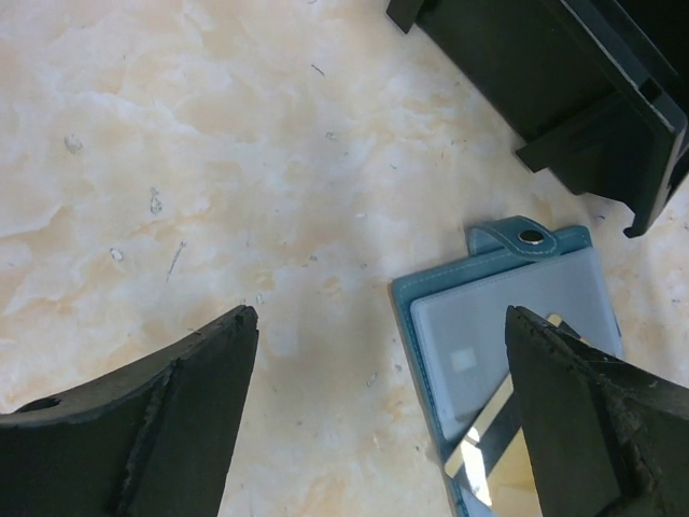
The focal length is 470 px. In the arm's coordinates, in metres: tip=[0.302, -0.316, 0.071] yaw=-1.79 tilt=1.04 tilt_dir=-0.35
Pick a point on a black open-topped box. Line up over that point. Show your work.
Black open-topped box: at (617, 80)
Going straight down, the gripper lands at: (351, 322)
Error right in the picture ≈ 0.076 m
Error up in the picture ≈ 0.079 m
Picture right, in the arm's axes = (cos(yaw), sin(yaw)) = (cos(-1.79), sin(-1.79)) = (-0.217, -0.976)
Picture up, in the arm's axes = (-sin(yaw), cos(yaw)) = (0.976, -0.217)
Move = error right × picture right + error up × picture up = 0.076 × (-0.217, -0.976) + 0.079 × (0.976, -0.217) = (0.061, -0.091) m
New position = tip + move = (0.302, -0.316) + (0.061, -0.091) = (0.363, -0.407) m
Length of the move = √(0.061² + (-0.091)²) = 0.110 m
Lined up before moving (within 0.02 m)? 0.110 ≥ 0.02, so no
